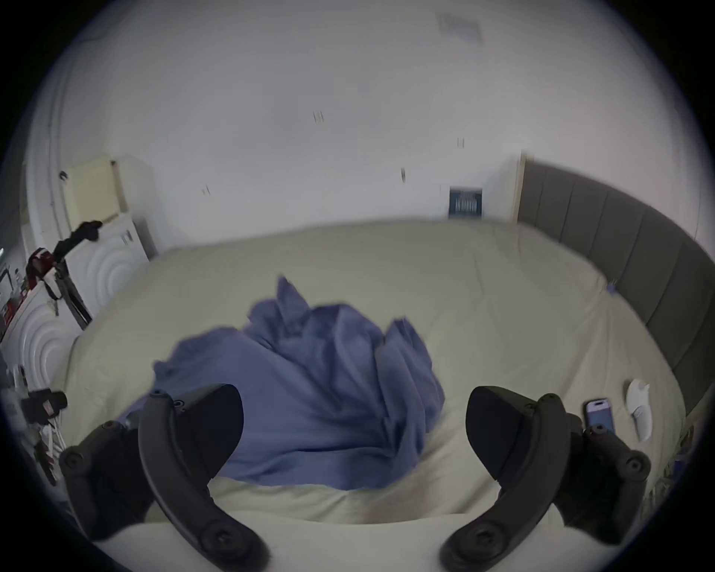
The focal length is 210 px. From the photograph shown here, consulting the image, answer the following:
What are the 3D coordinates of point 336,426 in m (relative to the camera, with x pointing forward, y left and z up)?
(0.226, 0.026, -0.176)

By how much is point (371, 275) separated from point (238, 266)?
45.3 centimetres

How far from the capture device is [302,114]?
0.68 meters

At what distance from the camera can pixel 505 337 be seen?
31.4 cm

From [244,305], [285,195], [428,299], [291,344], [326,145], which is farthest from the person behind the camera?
[285,195]

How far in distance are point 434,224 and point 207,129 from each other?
1.16 m

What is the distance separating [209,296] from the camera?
0.50 m

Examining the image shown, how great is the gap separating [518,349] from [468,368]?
0.11m

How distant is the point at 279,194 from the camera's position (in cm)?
88.2

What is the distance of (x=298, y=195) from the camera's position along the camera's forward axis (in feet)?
2.92

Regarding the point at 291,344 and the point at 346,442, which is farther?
the point at 291,344

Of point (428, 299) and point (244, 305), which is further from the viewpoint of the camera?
point (244, 305)

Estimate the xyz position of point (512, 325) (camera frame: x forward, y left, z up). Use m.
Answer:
(0.330, -0.295, -0.075)

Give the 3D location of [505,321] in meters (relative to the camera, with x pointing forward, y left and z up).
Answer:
(0.342, -0.287, -0.068)

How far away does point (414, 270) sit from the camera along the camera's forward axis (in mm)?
518

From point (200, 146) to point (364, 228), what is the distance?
945mm

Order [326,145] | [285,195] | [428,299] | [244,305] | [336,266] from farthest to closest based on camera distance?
1. [285,195]
2. [326,145]
3. [336,266]
4. [244,305]
5. [428,299]

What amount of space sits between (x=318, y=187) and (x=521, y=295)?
86.7 centimetres

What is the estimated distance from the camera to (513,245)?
590 millimetres

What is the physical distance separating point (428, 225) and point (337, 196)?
422mm

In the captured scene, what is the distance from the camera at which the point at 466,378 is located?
27.1cm

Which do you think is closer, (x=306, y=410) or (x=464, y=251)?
(x=306, y=410)

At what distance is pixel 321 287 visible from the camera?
49.3cm
